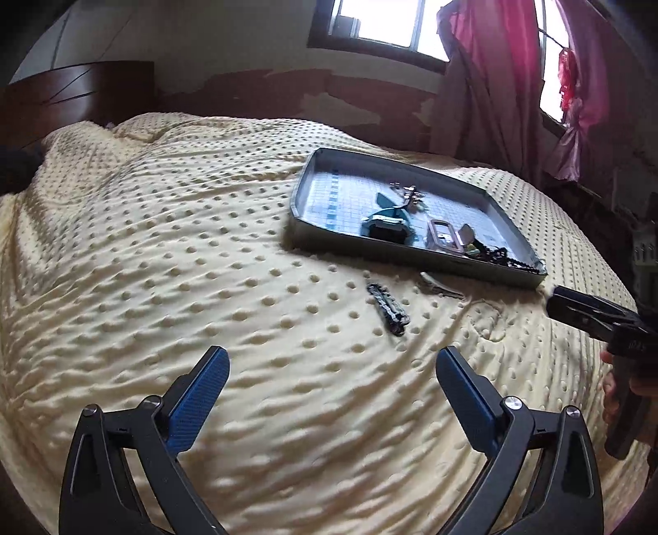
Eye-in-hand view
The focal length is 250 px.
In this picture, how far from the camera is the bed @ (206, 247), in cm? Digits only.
19.7
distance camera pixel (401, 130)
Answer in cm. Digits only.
99.7
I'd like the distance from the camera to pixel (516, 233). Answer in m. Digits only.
0.334
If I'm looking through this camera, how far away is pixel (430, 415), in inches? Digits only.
5.5
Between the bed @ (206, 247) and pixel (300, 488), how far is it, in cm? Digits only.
19.1
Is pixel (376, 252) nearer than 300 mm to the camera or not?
Yes.
